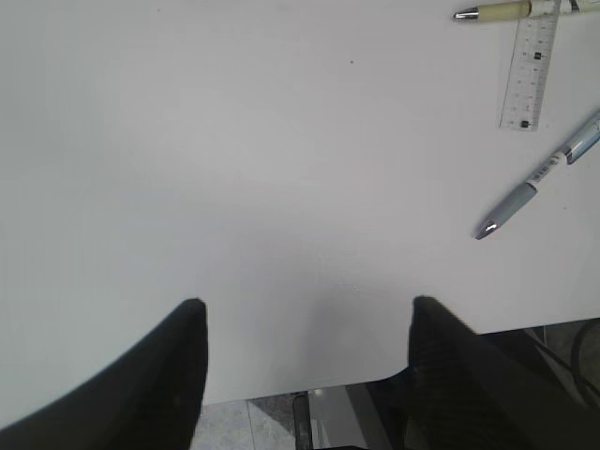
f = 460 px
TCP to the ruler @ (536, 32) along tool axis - 0.276 metres
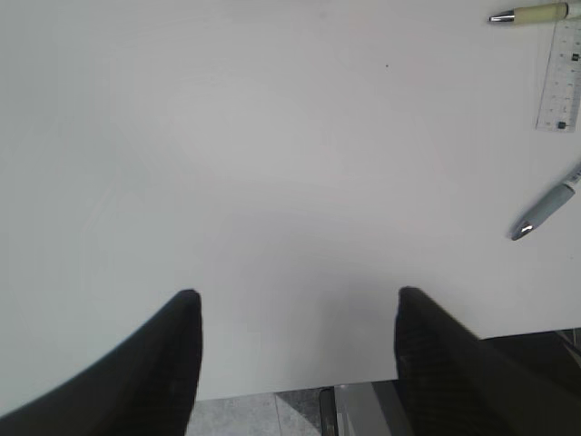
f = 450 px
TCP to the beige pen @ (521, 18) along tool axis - 0.261 metres
